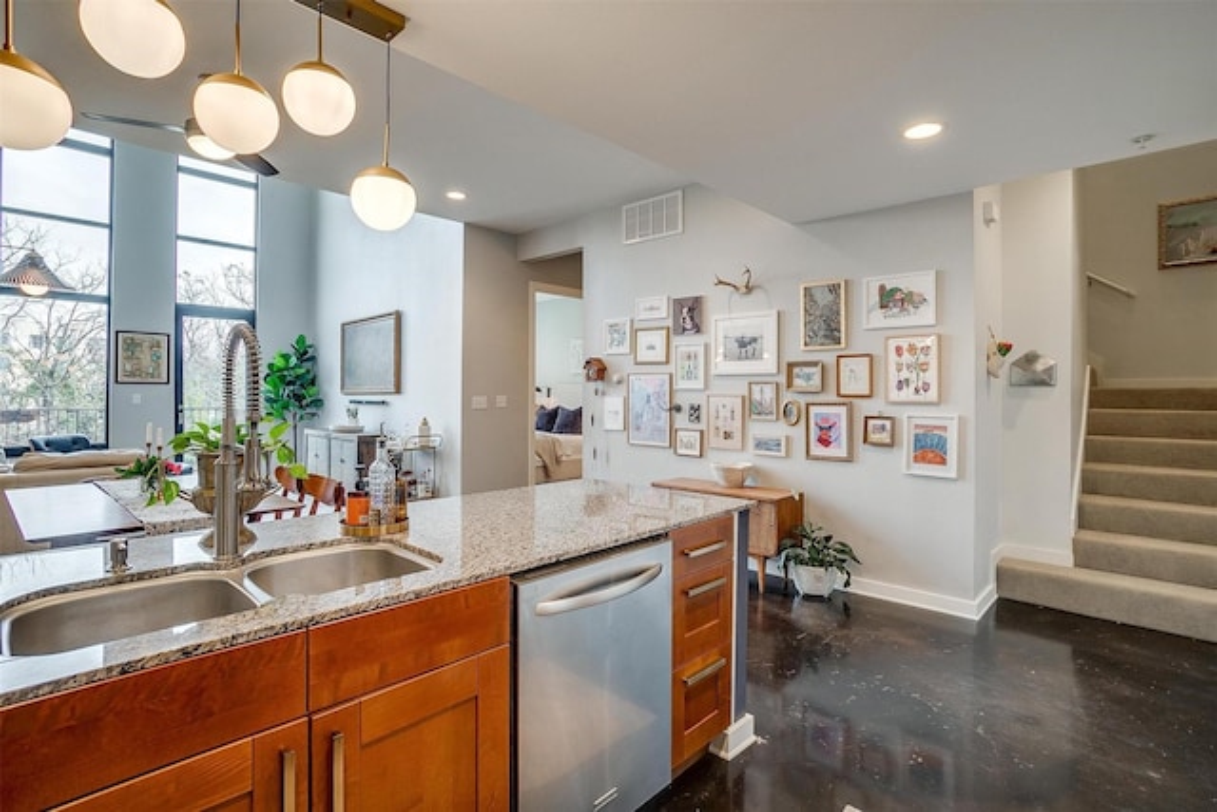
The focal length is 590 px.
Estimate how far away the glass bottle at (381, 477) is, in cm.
168.5
